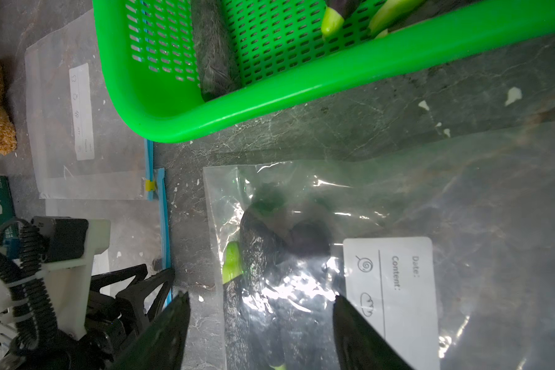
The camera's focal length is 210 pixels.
(1) For the white label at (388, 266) to reach the basket at (145, 44), which vertical direction in the image does it need to move?
Solution: up
(2) The basket at (145, 44) is the target. Which way does the white label have to move in the image to reach it, right or left?
Solution: left
